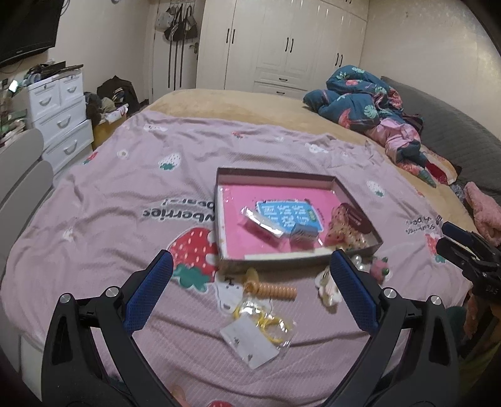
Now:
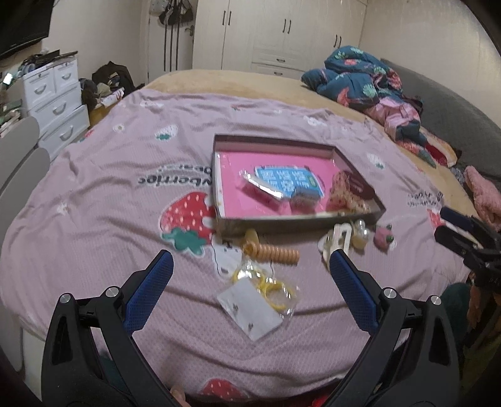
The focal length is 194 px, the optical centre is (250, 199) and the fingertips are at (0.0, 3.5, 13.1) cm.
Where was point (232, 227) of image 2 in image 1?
[234, 266]
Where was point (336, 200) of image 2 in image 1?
[334, 236]
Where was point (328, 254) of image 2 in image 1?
[324, 290]
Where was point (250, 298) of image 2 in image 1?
[250, 333]
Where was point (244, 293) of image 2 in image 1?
[245, 329]
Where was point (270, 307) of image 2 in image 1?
[268, 340]
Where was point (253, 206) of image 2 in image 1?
[254, 243]
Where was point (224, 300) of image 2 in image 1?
[226, 334]
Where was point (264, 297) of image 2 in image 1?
[262, 332]
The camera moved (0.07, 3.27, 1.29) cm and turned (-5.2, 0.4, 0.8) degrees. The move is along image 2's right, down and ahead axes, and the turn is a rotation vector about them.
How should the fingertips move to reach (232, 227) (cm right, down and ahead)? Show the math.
In image 1: (234, 266)
Lens distortion: too large to triangulate
Depth: about 24.1 cm
Right of the camera = (x - centre x) * depth / focal length = (232 - 250) * 24.1 / 194 = -2.2 cm
Down from the camera = (y - centre y) * depth / focal length = (227 - 199) * 24.1 / 194 = 3.5 cm
Offset = (right, down, depth) - fingertips = (-2.2, 3.5, 24.1) - (0.0, 3.5, 13.1) = (-2.2, 0.0, 11.0) cm
Between the fingers? no
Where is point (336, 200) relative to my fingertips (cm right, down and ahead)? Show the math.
In image 1: (334, 236)
Lens distortion: too large to triangulate
Depth: about 31.3 cm
Right of the camera: about 15.0 cm
Down from the camera: about 0.2 cm
Offset = (right, down, depth) - fingertips = (15.0, 0.2, 31.3) - (0.0, 3.5, 13.1) = (15.0, -3.3, 18.2) cm
Between the fingers? no
